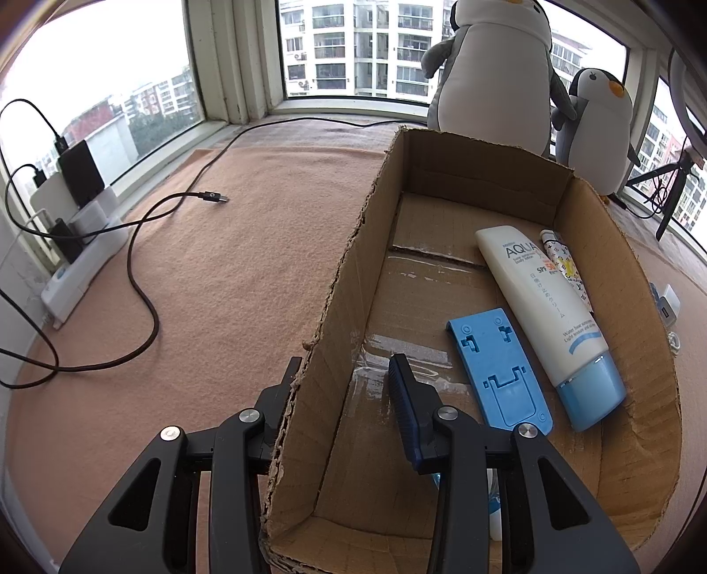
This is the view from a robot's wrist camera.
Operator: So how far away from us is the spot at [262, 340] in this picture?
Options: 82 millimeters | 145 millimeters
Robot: 145 millimeters
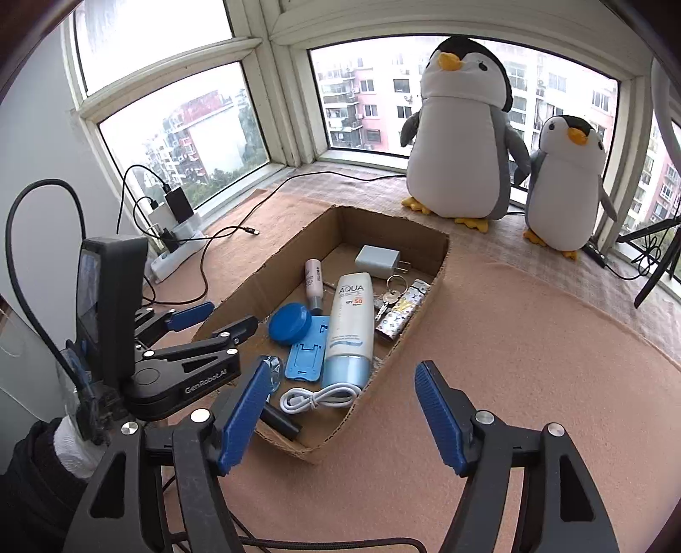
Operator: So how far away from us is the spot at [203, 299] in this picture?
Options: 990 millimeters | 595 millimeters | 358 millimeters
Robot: 358 millimeters
